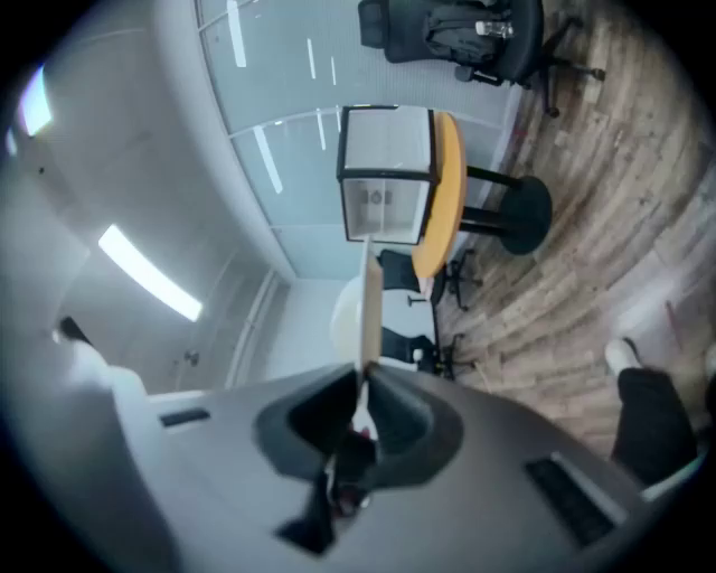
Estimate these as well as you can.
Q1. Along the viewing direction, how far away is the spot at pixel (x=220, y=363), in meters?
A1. Estimated at 1.972 m.

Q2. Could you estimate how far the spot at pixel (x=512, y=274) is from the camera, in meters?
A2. Close to 0.964 m.

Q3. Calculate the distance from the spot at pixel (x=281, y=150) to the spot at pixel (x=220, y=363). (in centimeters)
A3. Estimated: 286.2 cm.

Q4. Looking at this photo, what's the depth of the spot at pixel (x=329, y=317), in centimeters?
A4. The depth is 245.2 cm.

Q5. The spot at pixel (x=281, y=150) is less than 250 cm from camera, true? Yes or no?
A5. Yes.

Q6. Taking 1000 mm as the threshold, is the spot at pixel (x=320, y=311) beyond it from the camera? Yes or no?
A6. Yes.

